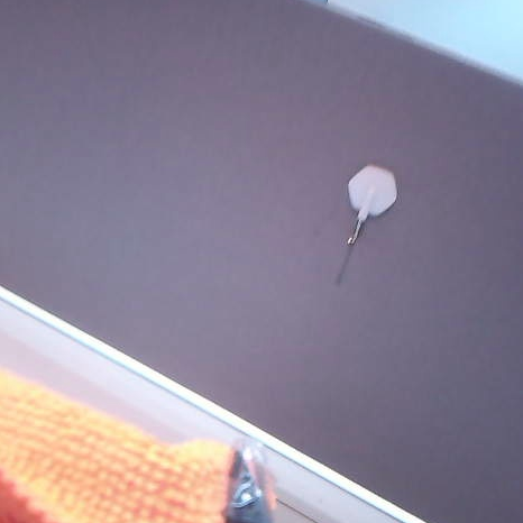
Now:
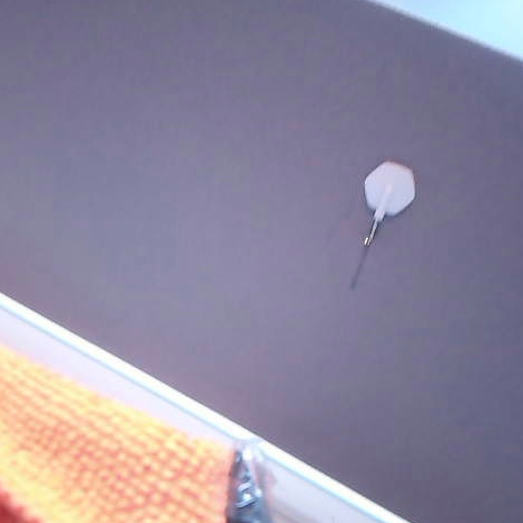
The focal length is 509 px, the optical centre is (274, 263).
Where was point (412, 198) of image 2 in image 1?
[394, 199]
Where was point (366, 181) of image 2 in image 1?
[350, 183]
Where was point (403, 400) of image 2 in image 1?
[385, 389]
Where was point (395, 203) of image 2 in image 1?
[378, 204]
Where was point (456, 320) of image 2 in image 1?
[435, 315]
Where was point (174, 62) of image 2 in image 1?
[166, 65]
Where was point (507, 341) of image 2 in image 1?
[483, 336]
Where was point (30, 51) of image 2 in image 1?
[25, 51]
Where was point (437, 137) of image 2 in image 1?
[417, 142]
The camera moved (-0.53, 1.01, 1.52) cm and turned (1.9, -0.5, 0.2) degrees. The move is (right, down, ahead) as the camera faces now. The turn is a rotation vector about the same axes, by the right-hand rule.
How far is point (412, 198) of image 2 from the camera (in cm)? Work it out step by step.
Match in image 1: (394, 199)
Lens distortion: small
With the camera's turn undone = (394, 199) rotated by (-1.9, 0.5, -0.2) degrees = (398, 216)
Shift in y = 216 − 198 = 18 px
Pixels from centre = 216 − 263 = -47 px
Depth = (focal length × move down − pixels from centre × move ahead) ÷ shift = (509 × 1.01 − (-47) × 1.52) ÷ 18 = (514.09 − (-71.44)) ÷ 18 = 585.53 ÷ 18 = 32.5 cm
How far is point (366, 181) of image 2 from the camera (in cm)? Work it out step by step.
Match in image 1: (350, 183)
Lens distortion: small
With the camera's turn undone = (350, 183) rotated by (-1.9, 0.5, -0.2) degrees = (354, 200)
Shift in y = 200 − 181 = 19 px
Pixels from centre = 200 − 263 = -63 px
Depth = (focal length × move down − pixels from centre × move ahead) ÷ shift = (509 × 1.01 − (-63) × 1.52) ÷ 19 = (514.09 − (-95.76)) ÷ 19 = 609.85 ÷ 19 = 32.1 cm
